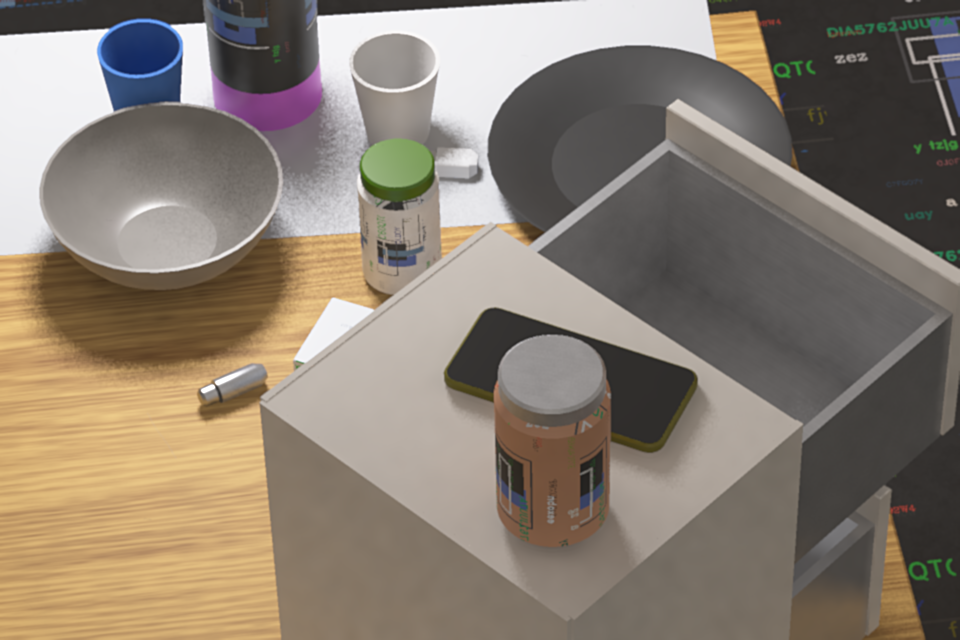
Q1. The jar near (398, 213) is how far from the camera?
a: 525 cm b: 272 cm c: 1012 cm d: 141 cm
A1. b

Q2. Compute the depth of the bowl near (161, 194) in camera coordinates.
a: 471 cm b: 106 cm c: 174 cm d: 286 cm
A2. d

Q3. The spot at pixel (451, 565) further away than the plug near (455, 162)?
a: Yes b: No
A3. b

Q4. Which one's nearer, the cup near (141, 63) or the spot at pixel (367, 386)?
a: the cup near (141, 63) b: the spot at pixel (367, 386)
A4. b

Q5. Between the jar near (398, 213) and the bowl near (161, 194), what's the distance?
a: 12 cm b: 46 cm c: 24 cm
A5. c

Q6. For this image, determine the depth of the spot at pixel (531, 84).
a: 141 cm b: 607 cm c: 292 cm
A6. c

